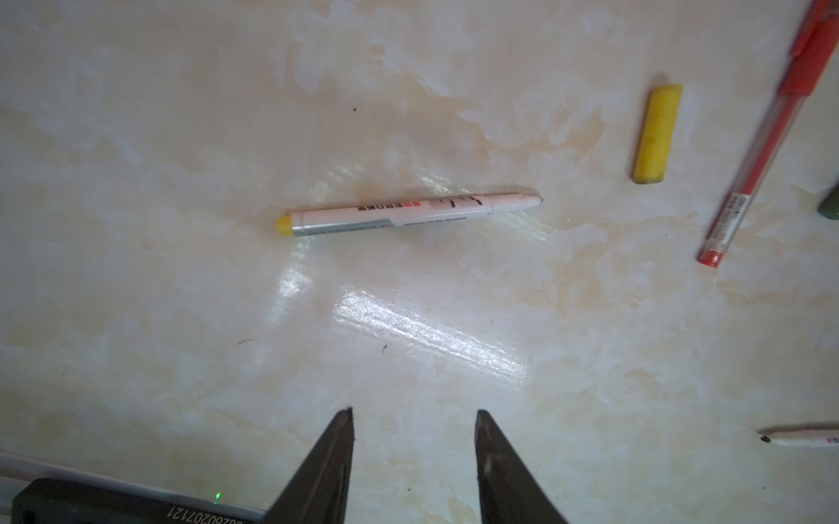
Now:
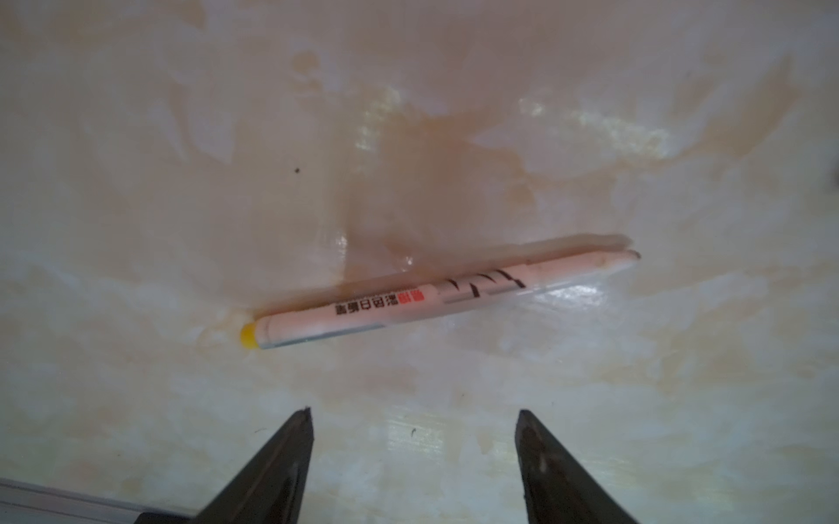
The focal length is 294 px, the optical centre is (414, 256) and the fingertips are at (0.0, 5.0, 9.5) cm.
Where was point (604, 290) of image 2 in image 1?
[525, 224]
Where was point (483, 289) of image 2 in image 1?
[457, 203]
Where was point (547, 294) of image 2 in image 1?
[493, 221]
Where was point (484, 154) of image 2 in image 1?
[465, 124]
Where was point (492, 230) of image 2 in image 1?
[464, 172]
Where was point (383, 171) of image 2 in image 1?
[407, 122]
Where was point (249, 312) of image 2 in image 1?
[282, 210]
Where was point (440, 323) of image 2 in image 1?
[423, 235]
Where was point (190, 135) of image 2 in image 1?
[291, 71]
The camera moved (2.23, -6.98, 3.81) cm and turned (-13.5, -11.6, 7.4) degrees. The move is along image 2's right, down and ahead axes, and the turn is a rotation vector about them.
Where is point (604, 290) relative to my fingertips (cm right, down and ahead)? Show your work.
Same point in image 1: (525, 224)
Lens distortion: small
With the camera's turn undone = (525, 224) rotated by (13.5, 11.6, -7.4) degrees = (599, 121)
Shift in y = 121 - 290 = -169 px
Pixels from centre = 121 - 256 = -135 px
Depth = (focal length * move down - pixels from centre * move ahead) / shift = (294 * (-6.98) - (-135) * 3.81) / (-169) = (-2052.12 - (-514.35)) / (-169) = -1537.77 / (-169) = 9.1 cm
Right of the camera = (x - centre x) * depth / focal length = (604 - 414) * 9.1 / 294 = 5.9 cm
Down from the camera = (y - centre y) * depth / focal length = (290 - 256) * 9.1 / 294 = 1.1 cm
Offset = (right, down, depth) - fingertips = (5.9, 1.1, 9.1) - (0.0, 5.0, 9.5) = (5.9, -3.9, -0.4) cm
Would closing now pinch that exact spot? no
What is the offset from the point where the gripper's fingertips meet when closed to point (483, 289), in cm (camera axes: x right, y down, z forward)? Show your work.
Same point in image 1: (457, 203)
Lens distortion: small
With the camera's turn undone = (457, 203) rotated by (13.5, 11.6, -7.4) degrees = (514, 112)
Shift in y = 112 - 289 = -177 px
Pixels from centre = 112 - 256 = -144 px
Depth = (focal length * move down - pixels from centre * move ahead) / shift = (294 * (-6.98) - (-144) * 3.81) / (-177) = (-2052.12 - (-548.64)) / (-177) = -1503.48 / (-177) = 8.5 cm
Right of the camera = (x - centre x) * depth / focal length = (483 - 414) * 8.5 / 294 = 2.0 cm
Down from the camera = (y - centre y) * depth / focal length = (289 - 256) * 8.5 / 294 = 1.0 cm
Offset = (right, down, depth) - fingertips = (2.0, 1.0, 8.5) - (0.0, 5.0, 9.5) = (2.0, -4.0, -1.0) cm
Would closing now pinch that exact spot? no
